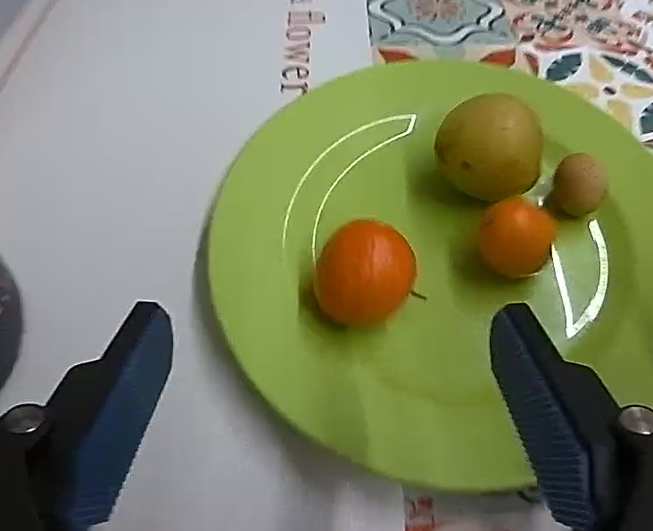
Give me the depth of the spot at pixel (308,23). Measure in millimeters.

342 millimeters

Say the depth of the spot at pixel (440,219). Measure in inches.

9.7 inches

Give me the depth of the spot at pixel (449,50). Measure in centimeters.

32.1 centimeters

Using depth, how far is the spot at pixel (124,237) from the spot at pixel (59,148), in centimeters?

8.7 centimeters

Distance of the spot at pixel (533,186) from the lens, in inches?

9.2 inches

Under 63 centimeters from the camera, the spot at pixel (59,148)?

Yes

